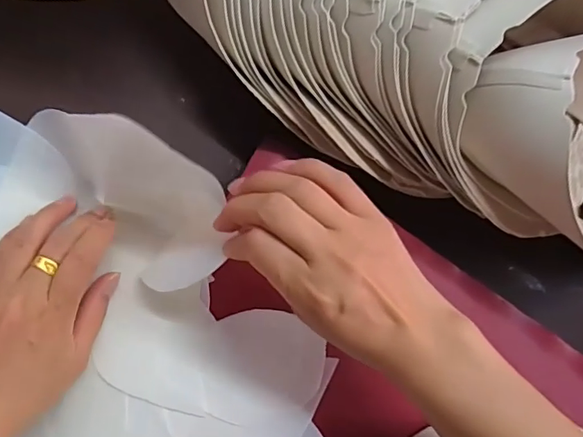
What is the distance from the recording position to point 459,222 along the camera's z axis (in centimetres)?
44.5

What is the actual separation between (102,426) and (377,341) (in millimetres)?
181

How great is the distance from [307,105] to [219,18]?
0.08 metres

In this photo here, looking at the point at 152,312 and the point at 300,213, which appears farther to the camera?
the point at 152,312

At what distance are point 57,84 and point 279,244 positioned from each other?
0.20 m

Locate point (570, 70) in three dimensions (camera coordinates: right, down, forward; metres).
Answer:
(0.148, -0.080, 0.287)

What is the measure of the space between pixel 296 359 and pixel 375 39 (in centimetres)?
20.2

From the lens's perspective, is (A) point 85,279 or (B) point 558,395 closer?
(A) point 85,279

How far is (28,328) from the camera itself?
263 millimetres

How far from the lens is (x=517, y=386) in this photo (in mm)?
263

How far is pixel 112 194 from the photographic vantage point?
319 millimetres

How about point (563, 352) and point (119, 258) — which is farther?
point (563, 352)

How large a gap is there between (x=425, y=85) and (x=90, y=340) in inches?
9.99

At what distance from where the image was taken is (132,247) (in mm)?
323

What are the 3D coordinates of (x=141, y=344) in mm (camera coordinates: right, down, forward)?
(-98, 81, 310)

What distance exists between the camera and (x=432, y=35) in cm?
28.3

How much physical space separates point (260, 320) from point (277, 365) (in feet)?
0.10

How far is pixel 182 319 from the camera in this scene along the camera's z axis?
0.32 m

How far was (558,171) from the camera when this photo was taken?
0.976 ft

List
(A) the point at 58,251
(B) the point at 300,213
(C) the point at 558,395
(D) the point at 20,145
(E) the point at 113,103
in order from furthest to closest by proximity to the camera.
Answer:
(C) the point at 558,395
(E) the point at 113,103
(D) the point at 20,145
(A) the point at 58,251
(B) the point at 300,213

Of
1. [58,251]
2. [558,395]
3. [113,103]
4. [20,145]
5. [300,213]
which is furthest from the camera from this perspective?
[558,395]

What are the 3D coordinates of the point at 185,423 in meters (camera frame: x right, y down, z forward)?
(-0.069, 0.131, 0.311)

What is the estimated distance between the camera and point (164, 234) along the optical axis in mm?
324
